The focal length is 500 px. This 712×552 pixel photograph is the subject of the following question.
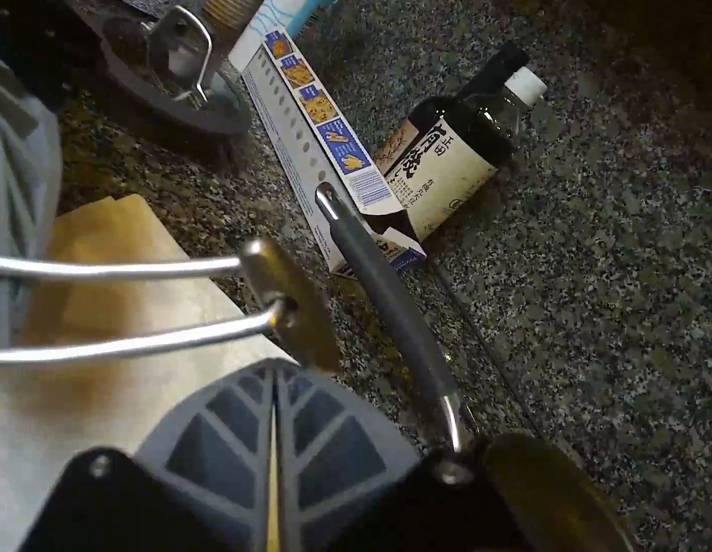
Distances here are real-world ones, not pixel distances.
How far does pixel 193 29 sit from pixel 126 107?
88mm

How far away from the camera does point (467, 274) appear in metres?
0.53

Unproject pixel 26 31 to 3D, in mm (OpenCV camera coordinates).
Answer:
(-90, -68, 115)

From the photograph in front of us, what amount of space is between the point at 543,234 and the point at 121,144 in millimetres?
382

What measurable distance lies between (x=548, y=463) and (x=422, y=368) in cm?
13.3

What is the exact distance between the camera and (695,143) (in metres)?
0.41

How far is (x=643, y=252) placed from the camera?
1.393 ft

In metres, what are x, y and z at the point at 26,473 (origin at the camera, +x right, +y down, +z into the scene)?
(-0.081, 0.051, 0.110)

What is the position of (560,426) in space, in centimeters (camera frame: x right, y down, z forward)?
(18.0, 13.2, 44.8)

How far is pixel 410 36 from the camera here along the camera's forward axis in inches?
24.61

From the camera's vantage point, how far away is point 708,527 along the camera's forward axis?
0.36m

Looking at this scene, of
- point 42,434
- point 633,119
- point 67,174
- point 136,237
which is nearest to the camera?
point 42,434

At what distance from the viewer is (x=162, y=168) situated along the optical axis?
1.070 feet

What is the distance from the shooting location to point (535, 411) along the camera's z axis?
46.4cm

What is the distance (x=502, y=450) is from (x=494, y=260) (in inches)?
9.33

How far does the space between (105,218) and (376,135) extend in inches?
19.56

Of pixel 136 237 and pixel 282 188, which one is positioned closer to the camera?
pixel 136 237

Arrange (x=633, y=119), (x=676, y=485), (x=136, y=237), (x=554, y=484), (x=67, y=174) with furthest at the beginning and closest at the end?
(x=633, y=119), (x=676, y=485), (x=554, y=484), (x=67, y=174), (x=136, y=237)

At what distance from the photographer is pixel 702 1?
404 mm

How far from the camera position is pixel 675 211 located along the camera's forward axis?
411 millimetres

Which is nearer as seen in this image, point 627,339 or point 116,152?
point 116,152

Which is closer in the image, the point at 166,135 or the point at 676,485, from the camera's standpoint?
the point at 166,135

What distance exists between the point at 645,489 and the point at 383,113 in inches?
19.36
